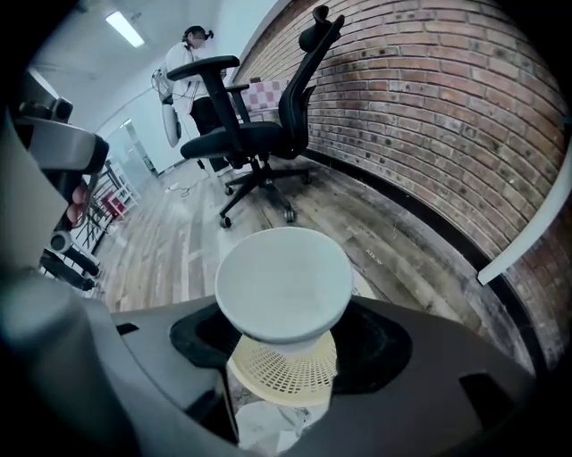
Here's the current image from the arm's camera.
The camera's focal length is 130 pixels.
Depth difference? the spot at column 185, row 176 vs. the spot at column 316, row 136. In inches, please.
32.3 in
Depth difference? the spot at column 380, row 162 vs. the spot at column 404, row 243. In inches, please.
6.4 in
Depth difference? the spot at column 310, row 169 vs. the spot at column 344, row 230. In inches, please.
19.6 in
